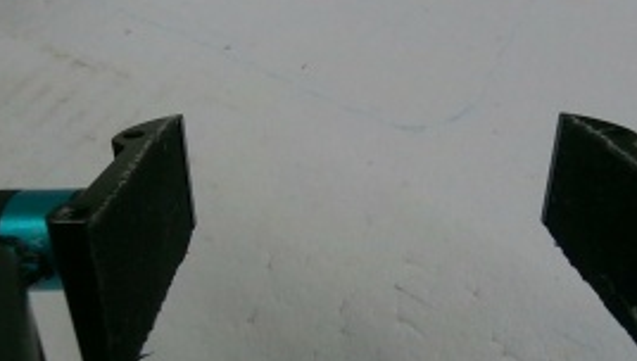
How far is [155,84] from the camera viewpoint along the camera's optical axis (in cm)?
22.4

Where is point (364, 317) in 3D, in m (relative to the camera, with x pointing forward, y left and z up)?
(0.162, -0.015, -0.043)

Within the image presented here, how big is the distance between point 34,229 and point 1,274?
0.015 m

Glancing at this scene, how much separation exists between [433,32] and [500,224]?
10.9 cm

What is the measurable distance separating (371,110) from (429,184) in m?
0.042

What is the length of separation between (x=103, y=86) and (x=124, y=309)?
168 millimetres

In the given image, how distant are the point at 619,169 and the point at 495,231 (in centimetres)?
9.7

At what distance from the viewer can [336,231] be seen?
0.593ft

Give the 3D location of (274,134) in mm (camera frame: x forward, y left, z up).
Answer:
(208, 17, 19)

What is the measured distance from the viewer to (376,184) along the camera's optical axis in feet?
0.635

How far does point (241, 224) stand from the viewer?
7.18 inches

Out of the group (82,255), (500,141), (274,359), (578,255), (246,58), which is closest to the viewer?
(82,255)

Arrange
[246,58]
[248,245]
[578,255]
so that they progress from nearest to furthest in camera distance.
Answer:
[578,255], [248,245], [246,58]

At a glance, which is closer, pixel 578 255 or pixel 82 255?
pixel 82 255

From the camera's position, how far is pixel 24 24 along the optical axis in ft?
0.813

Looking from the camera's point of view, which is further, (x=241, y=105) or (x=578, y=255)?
(x=241, y=105)

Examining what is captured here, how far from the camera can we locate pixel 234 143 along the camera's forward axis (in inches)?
8.06

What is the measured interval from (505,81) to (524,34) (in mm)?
38

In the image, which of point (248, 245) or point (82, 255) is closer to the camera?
point (82, 255)

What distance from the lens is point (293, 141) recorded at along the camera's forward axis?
205 mm

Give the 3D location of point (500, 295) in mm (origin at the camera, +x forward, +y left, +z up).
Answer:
(167, -59, -37)

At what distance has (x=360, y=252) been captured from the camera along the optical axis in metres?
0.176

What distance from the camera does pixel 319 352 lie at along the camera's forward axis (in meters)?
0.156
